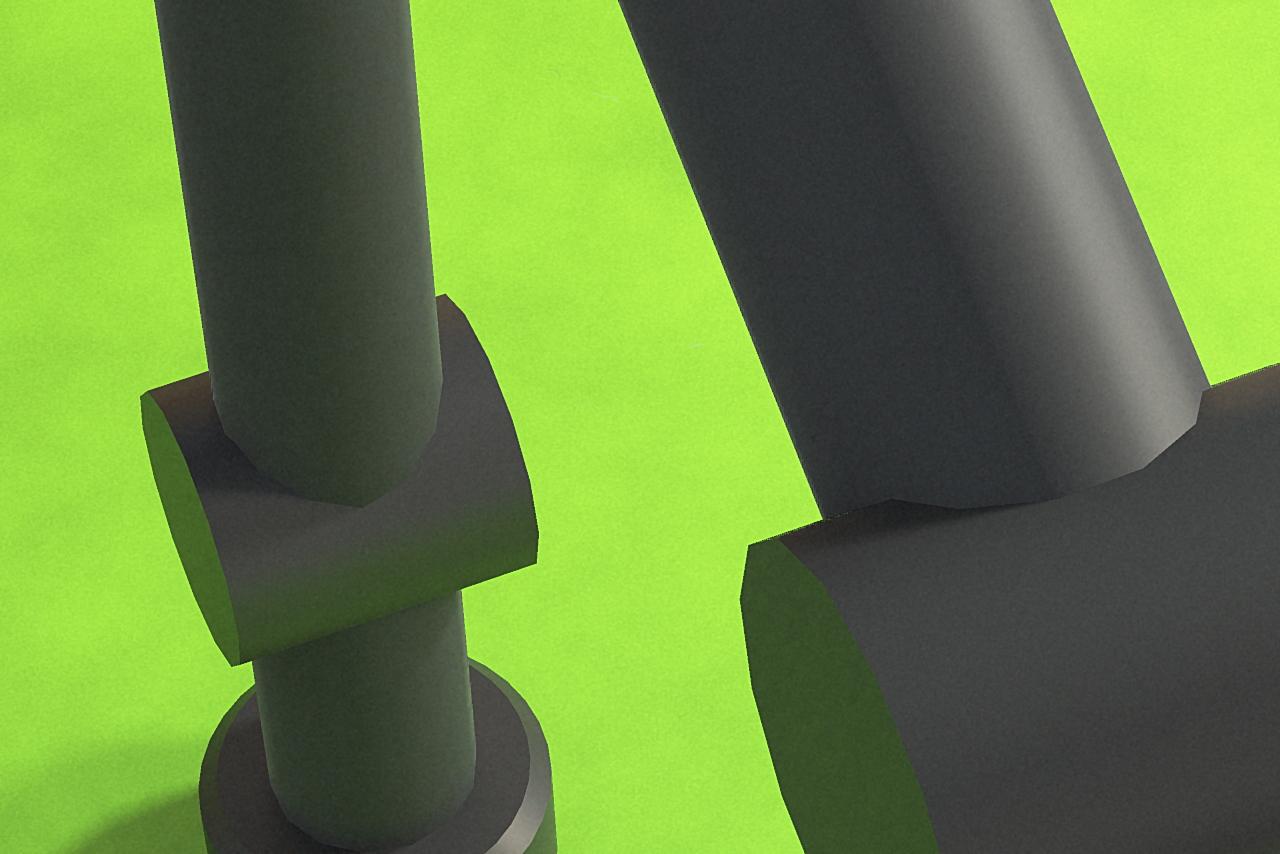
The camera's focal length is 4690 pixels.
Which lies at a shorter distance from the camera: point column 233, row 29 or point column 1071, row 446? Point column 1071, row 446
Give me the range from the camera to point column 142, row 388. About 1035 millimeters
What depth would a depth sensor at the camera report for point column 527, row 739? About 926 millimeters
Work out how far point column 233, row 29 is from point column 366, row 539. About 126 millimeters
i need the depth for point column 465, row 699 About 898 millimeters
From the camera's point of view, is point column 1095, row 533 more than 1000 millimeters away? No
